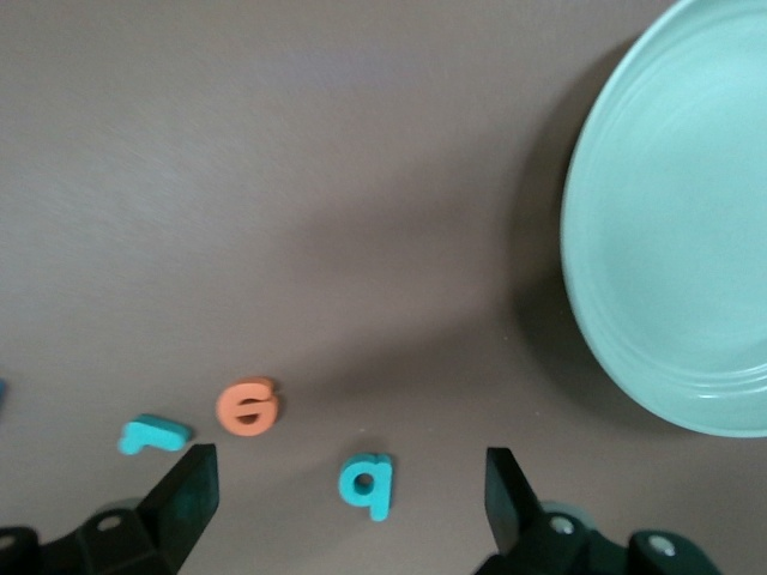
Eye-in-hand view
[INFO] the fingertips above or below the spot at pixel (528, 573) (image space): above
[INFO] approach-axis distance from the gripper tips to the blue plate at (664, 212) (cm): 5.1
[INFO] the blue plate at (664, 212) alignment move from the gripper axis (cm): right: 13.5, up: 8.9
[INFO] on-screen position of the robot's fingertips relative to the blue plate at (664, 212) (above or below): below
